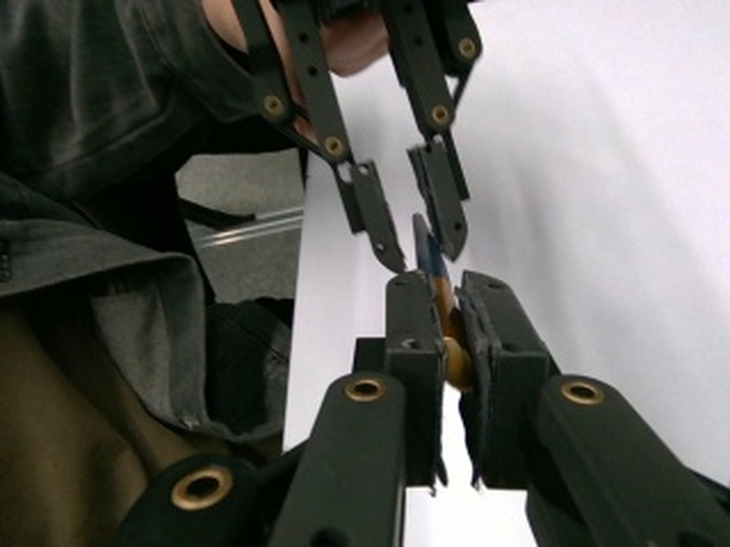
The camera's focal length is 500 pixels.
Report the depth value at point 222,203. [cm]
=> Depth: 142.6 cm.
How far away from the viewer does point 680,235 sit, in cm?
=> Approximately 24.2 cm.
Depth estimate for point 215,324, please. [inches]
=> About 15.2 in.
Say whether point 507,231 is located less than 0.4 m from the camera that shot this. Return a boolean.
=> True
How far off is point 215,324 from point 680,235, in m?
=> approx 0.315 m
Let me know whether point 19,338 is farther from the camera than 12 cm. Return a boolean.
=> True
